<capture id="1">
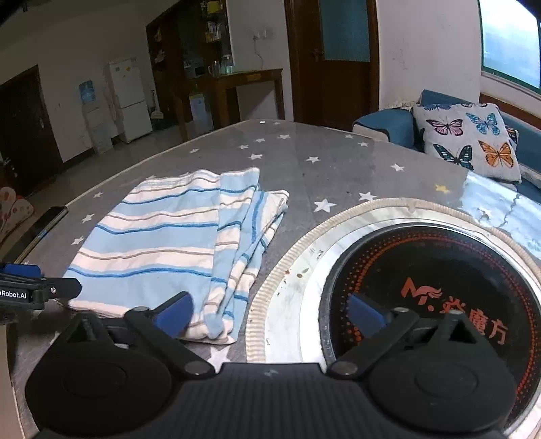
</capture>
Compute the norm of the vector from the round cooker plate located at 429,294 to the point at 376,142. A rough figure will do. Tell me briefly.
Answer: Looks like 0.36 metres.
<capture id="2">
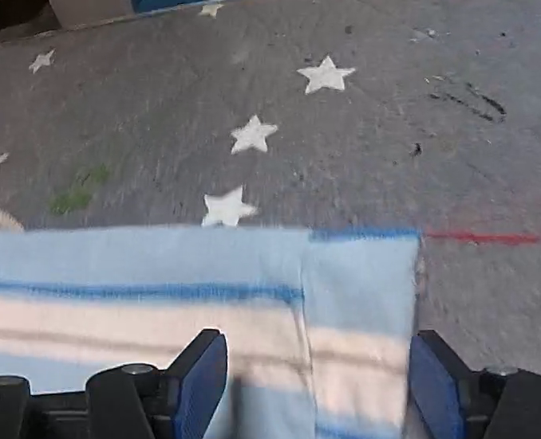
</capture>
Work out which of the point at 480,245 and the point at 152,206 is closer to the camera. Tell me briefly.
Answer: The point at 480,245, by the look of it.
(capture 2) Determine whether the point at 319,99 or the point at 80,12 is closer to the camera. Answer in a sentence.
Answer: The point at 319,99 is nearer the lens.
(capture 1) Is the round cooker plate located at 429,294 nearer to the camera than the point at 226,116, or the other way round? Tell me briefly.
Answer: Should be the round cooker plate located at 429,294.
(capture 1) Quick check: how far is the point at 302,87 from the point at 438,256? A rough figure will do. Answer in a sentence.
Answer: I'd say 2.33 metres.
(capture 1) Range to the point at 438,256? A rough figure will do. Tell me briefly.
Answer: Somewhere near 0.21 metres.
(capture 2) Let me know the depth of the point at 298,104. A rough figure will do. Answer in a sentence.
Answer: That's 0.28 metres.
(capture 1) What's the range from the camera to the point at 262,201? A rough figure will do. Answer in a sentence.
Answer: I'd estimate 0.25 metres.
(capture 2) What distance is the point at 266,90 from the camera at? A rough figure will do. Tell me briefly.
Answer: Looks like 0.30 metres.
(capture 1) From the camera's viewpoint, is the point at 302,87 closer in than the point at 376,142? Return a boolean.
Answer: False
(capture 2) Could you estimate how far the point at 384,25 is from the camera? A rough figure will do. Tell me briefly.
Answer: 0.31 metres.
